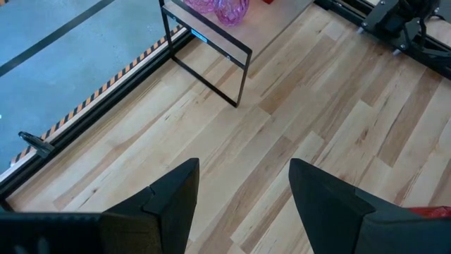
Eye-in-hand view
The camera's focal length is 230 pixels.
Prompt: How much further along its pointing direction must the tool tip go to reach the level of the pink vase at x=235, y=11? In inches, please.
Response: 13.0

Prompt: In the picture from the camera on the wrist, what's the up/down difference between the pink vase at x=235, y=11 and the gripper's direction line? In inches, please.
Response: 4.3 up

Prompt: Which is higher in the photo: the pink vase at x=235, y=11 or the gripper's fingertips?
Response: the pink vase at x=235, y=11

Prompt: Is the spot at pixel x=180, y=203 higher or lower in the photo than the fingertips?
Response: lower

